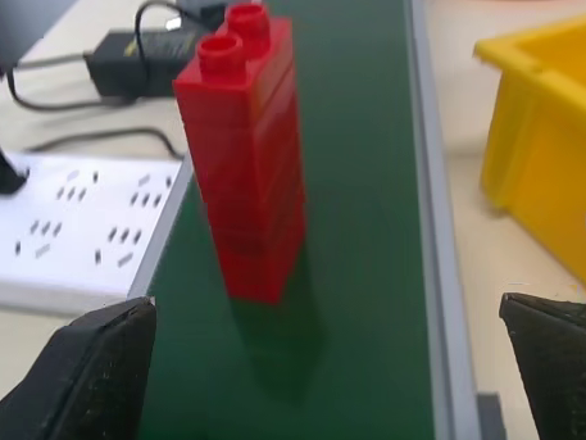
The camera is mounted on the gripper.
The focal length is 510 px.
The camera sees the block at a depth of 0.121 meters.
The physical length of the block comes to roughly 0.075 meters.
